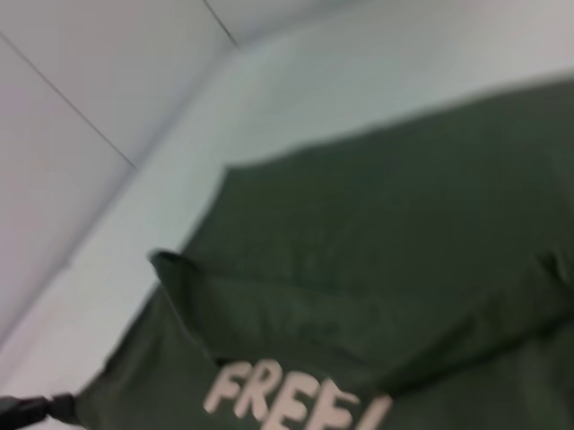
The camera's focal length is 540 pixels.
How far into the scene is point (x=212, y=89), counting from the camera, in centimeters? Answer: 110.0 centimeters.
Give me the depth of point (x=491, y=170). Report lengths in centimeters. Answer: 46.6 centimeters.
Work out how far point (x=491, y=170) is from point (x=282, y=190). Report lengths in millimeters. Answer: 255 millimeters.
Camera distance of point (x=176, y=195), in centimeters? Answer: 83.0 centimeters.
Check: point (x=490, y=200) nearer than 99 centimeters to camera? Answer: Yes.
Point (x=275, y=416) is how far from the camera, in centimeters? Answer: 41.3 centimeters.
